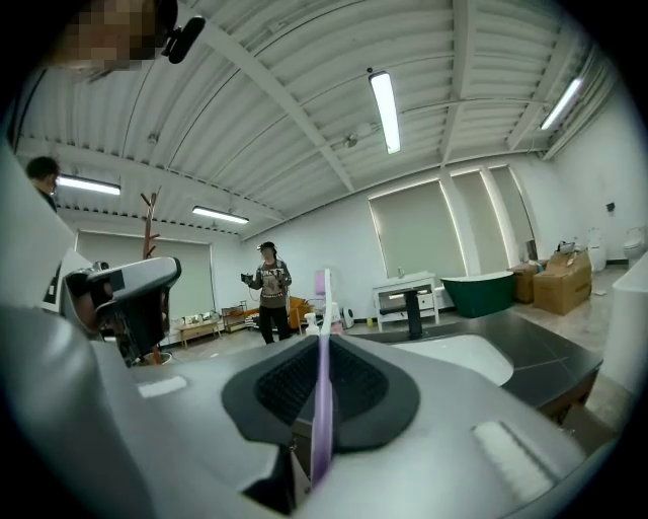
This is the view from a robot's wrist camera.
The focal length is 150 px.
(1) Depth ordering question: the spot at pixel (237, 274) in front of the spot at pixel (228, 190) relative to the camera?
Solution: No
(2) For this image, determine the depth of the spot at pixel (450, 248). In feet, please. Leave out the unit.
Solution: 8.1
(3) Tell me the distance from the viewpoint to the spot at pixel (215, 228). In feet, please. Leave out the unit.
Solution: 12.2
